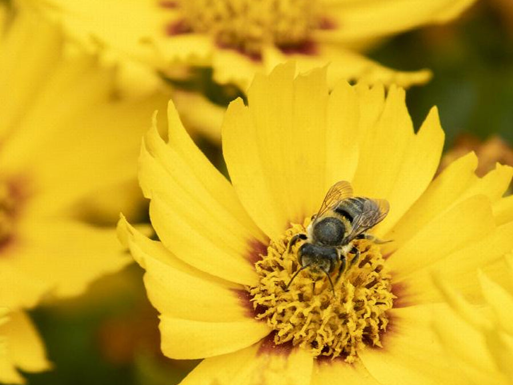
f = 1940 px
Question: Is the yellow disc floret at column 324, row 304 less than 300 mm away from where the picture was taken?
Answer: Yes.

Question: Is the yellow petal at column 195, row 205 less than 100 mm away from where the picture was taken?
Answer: No.

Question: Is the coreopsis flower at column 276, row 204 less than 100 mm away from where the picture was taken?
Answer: No.

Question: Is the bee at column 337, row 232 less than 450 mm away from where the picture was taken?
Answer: Yes.

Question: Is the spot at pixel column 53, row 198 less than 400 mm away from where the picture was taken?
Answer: Yes.

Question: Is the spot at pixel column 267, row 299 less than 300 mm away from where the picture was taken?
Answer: Yes.

